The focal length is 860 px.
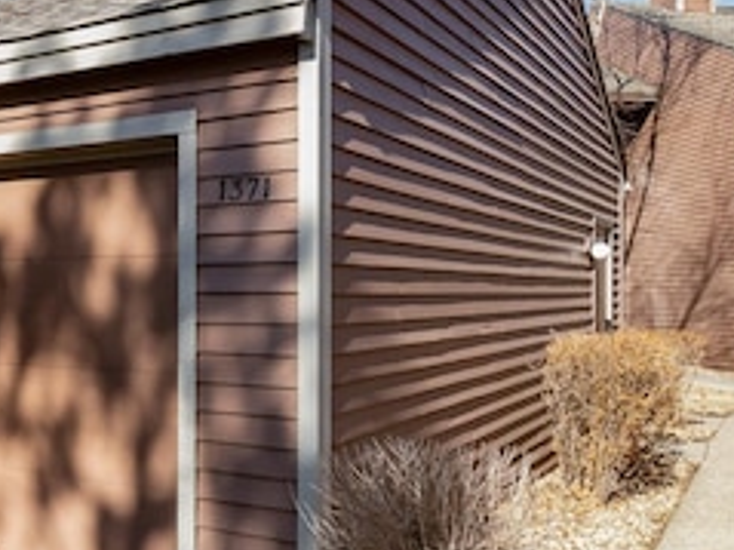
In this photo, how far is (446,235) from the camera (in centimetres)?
557

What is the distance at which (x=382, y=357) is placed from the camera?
15.0 feet

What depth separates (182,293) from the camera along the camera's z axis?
4.05m

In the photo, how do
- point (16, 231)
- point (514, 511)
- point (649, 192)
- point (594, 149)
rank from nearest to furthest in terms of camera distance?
point (514, 511), point (16, 231), point (594, 149), point (649, 192)

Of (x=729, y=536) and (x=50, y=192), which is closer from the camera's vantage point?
(x=50, y=192)

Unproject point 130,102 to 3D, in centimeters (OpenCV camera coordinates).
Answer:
(-119, -86, 418)

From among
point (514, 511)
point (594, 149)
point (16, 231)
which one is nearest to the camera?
point (514, 511)

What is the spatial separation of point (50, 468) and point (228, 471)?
4.13 feet

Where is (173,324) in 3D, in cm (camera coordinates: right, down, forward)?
(-99, 25, 423)

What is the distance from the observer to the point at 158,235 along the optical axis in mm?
4272

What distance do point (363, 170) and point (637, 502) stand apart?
12.5ft

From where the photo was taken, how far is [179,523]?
4.06 meters

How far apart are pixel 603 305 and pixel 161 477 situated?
737cm

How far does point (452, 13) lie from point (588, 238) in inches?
180

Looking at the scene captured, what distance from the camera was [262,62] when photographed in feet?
12.9

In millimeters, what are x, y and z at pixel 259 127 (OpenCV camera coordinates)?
(-513, -675, 3936)

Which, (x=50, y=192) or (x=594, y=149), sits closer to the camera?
(x=50, y=192)

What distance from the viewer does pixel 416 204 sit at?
16.6ft

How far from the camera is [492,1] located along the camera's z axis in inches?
255

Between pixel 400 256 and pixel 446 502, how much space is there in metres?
1.48

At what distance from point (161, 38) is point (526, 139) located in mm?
4119

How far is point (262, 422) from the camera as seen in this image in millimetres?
3893

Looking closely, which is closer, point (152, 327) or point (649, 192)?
point (152, 327)
